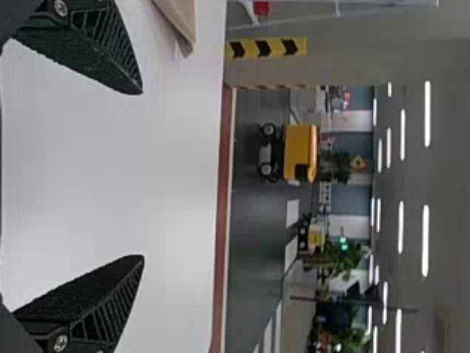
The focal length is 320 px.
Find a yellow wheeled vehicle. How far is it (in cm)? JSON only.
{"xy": [289, 142], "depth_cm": 426.1}
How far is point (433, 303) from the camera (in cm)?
549.5
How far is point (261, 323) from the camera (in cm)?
478.2
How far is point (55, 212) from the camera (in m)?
0.291
